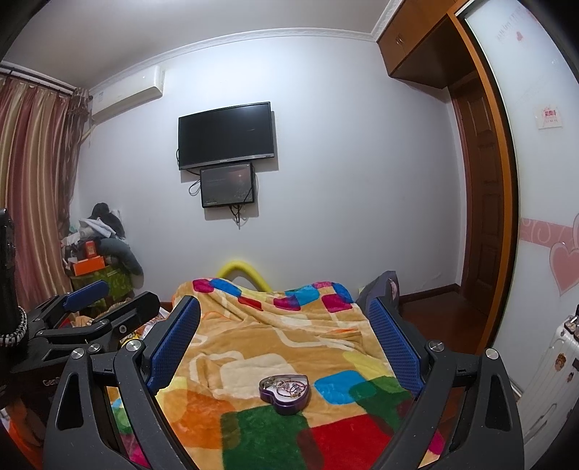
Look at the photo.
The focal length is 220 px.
Query: Distance, the point at (136,131) to the cluttered side table at (114,282)? Answer in a sentence.
Result: distance from the point at (136,131) to the cluttered side table at (114,282) is roughly 1.32 meters
Query: In this picture, how far from the camera is the cluttered side table at (114,282)? Answer in a sentence.
Result: The camera sees the cluttered side table at (114,282) at a depth of 1.44 meters.
Query: depth of the point at (136,131)
Answer in a sentence.
Result: The depth of the point at (136,131) is 1.51 meters.
